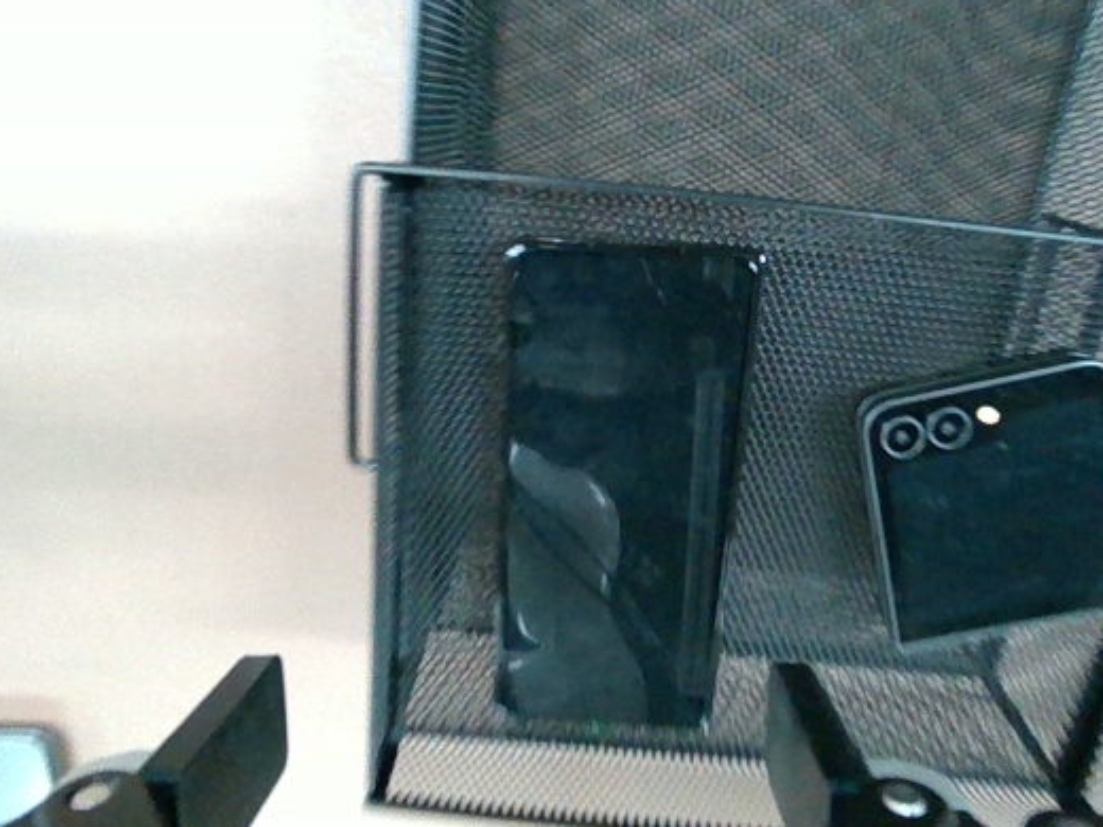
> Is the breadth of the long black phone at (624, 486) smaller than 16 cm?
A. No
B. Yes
B. Yes
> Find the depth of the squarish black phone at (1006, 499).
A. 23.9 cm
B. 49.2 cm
A. 23.9 cm
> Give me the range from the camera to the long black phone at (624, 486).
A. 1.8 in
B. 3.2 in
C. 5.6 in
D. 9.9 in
D. 9.9 in
